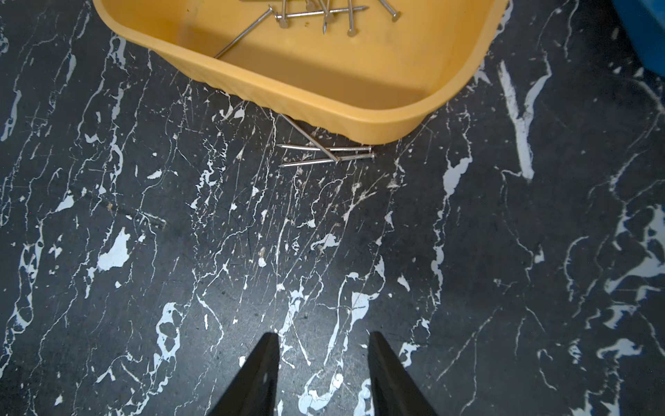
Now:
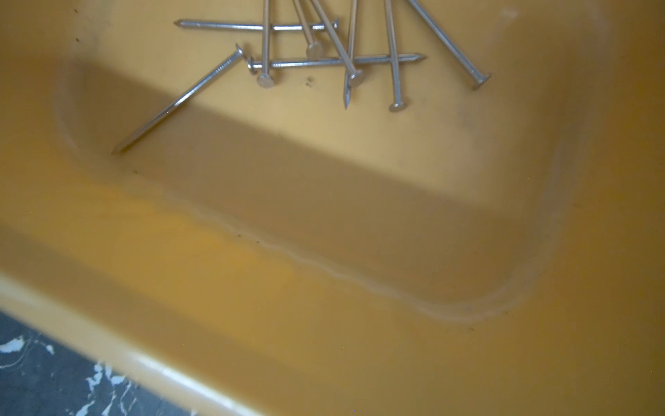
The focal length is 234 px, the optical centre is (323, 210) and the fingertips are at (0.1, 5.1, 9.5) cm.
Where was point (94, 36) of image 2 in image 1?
[195, 8]
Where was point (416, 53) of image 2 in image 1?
[363, 5]
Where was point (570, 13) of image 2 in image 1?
out of view
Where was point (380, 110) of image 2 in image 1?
[343, 36]
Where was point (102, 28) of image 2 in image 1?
[199, 4]
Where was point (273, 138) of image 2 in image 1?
[286, 56]
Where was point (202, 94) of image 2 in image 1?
[249, 35]
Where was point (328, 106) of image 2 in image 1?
[315, 36]
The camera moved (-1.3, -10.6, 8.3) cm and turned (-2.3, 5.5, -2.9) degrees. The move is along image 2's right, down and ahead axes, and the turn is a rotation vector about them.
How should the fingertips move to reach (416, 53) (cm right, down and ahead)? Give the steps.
In image 1: (363, 5)
Lens distortion: small, but non-square pixels can throw off triangulation
Depth by eye ≈ 10.1 cm
Right of the camera ≈ 4.1 cm
Down from the camera ≈ -6.3 cm
From the fingertips = (right, down, depth) - fingertips = (4.1, -6.3, 10.1) - (0.1, 5.1, 9.5) = (4.0, -11.4, 0.6) cm
Would closing now pinch that exact spot? no
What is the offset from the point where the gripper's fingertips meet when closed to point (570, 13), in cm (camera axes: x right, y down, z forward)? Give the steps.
In image 1: out of view, so can't triangulate
Depth by eye ≈ 9.5 cm
Right of the camera ≈ 10.1 cm
Down from the camera ≈ -7.4 cm
From the fingertips = (right, down, depth) - fingertips = (10.1, -7.4, 9.5) - (0.1, 5.1, 9.5) = (10.0, -12.5, 0.0) cm
Would closing now pinch that exact spot? no
